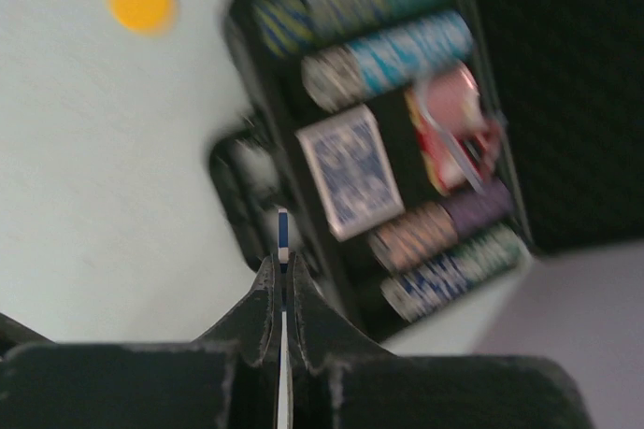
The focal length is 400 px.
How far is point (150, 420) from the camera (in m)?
0.031
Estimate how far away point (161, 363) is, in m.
0.033
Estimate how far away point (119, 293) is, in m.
0.350
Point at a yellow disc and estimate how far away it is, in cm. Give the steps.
Pixel: (143, 10)
Edge pixels: (113, 13), (176, 13)
Apparent span = 176 - 113 = 63 px
Physical span ≈ 4.9 cm
Depth = focal length * physical span / apparent span = 400 * 4.9 / 63 = 31.1 cm
